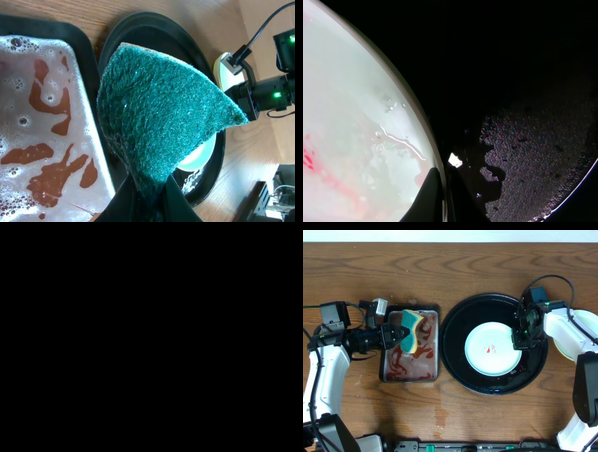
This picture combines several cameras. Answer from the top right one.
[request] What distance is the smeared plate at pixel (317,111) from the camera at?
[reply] About 10.9 cm.
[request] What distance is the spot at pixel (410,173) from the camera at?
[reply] About 11.5 cm.
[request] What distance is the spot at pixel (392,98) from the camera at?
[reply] About 10.0 cm.
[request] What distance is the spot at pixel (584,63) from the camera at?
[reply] About 9.2 cm.
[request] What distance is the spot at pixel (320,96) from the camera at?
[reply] About 10.5 cm.
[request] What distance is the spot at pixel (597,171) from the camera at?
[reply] About 11.8 cm.
